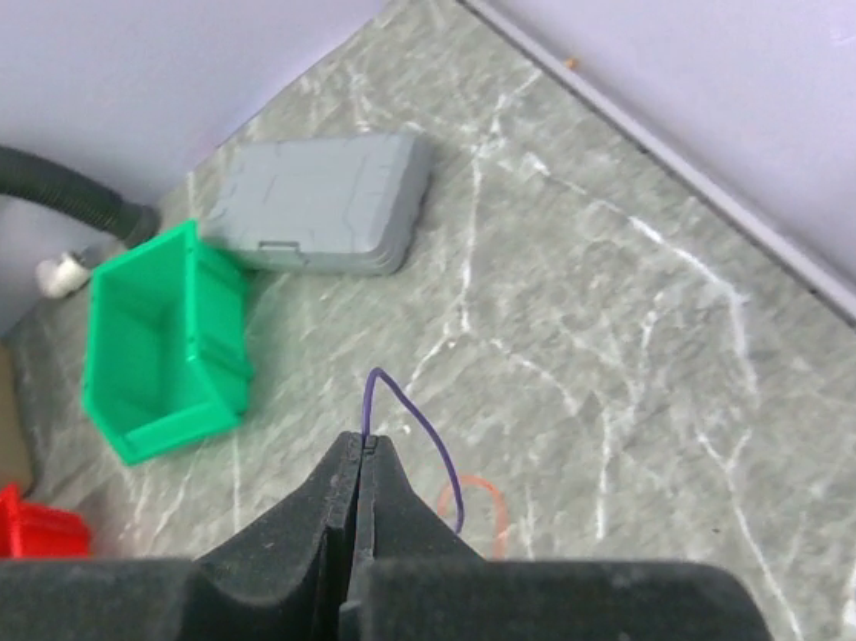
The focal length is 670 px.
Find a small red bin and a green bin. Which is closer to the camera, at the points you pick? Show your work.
Small red bin: pixel (16, 529), depth ~ 52.5 cm
Green bin: pixel (166, 384), depth ~ 62.1 cm
Compare the depths: 52.5 < 62.1
Answer: small red bin
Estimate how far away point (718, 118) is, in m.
0.44
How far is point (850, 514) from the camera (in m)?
0.35
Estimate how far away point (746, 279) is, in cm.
42.3
